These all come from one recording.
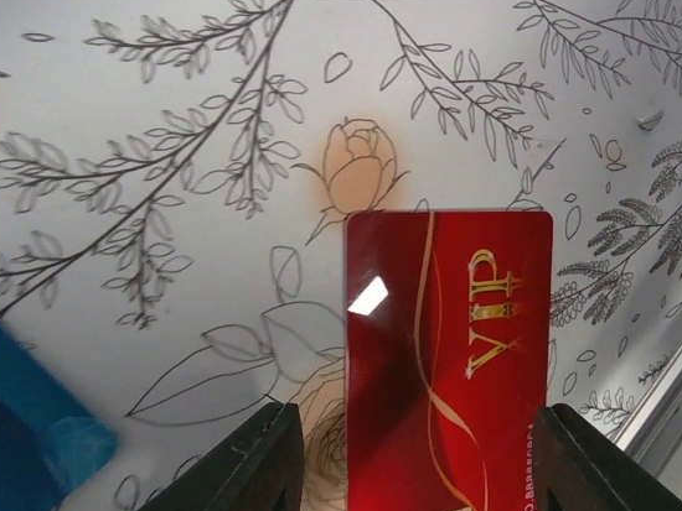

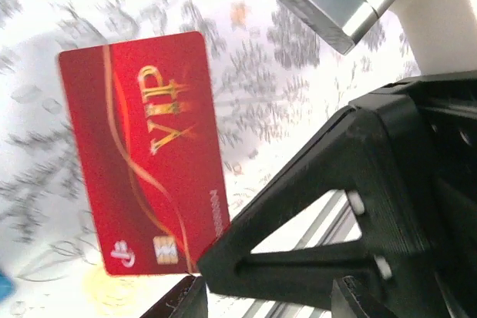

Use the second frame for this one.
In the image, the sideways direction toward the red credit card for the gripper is left.
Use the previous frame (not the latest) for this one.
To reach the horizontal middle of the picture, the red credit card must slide left.
